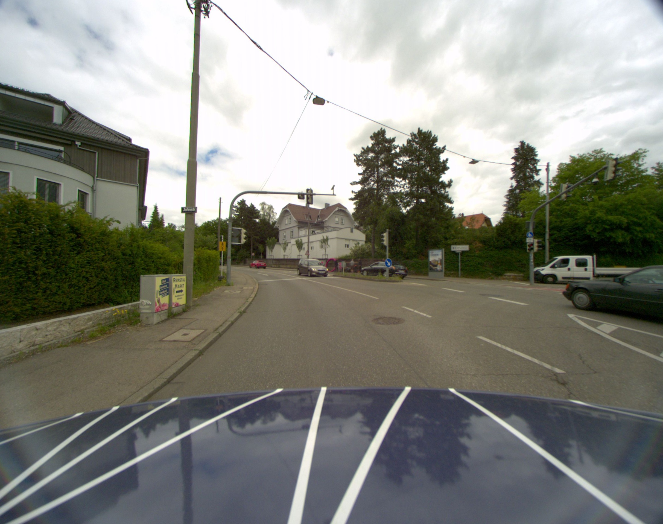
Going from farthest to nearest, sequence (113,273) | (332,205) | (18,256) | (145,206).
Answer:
(332,205), (145,206), (113,273), (18,256)

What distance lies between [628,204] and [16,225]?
3027cm

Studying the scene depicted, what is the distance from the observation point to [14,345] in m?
3.66

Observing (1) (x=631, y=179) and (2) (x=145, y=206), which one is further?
(2) (x=145, y=206)

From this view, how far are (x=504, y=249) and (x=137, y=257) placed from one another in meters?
26.5

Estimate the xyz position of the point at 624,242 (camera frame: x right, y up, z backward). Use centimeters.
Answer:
(2129, 139, -1878)

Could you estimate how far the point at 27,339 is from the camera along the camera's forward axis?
383cm

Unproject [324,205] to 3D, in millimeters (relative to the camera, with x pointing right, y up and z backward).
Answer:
(-1751, 14177, -63039)

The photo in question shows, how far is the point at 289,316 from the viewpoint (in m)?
7.59

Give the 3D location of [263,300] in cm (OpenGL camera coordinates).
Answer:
(-293, -165, -1057)

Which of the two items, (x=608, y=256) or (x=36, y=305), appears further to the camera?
(x=608, y=256)

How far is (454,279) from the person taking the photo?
890 inches

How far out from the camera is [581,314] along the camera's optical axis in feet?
24.5

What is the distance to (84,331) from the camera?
16.0 ft

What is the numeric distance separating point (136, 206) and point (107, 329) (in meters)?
17.9

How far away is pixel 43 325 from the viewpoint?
4453 mm

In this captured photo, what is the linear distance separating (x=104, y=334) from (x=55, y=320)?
2.74 feet

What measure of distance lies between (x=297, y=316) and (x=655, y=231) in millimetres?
26944

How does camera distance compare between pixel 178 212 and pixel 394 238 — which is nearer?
pixel 178 212

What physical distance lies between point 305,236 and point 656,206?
42827mm

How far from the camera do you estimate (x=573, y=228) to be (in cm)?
2042

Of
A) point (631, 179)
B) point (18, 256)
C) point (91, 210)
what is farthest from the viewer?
point (631, 179)

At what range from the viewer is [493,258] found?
23.4 m
